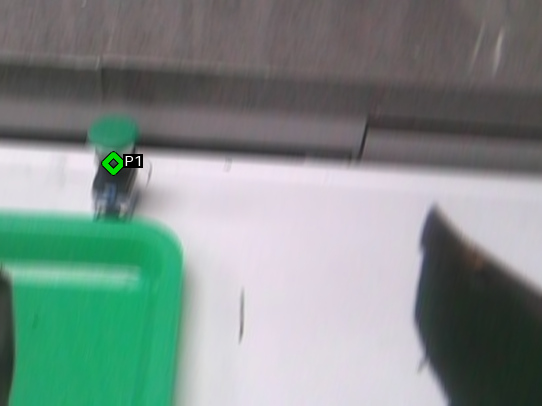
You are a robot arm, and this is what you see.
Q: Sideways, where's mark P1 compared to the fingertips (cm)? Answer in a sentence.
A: The lateral offset of mark P1 from the gripper fingertips is 6.6 cm left.
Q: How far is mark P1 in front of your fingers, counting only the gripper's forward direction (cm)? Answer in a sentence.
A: The remaining forward travel before the fingers are even with mark P1 is 34.1 cm.
